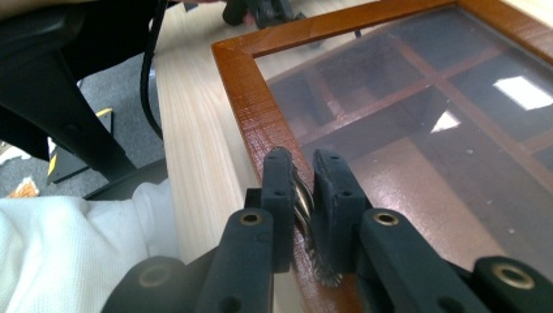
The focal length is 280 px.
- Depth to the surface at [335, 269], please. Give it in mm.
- Maybe 84 millimeters.
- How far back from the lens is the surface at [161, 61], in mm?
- Roughly 377 millimeters.
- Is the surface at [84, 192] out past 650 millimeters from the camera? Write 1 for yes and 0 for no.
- 1
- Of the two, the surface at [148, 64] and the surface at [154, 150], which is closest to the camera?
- The surface at [148, 64] is closer to the camera.
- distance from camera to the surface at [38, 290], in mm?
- Around 261 millimeters.
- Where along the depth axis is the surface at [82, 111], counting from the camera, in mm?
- The surface at [82, 111] sits about 410 millimeters away.
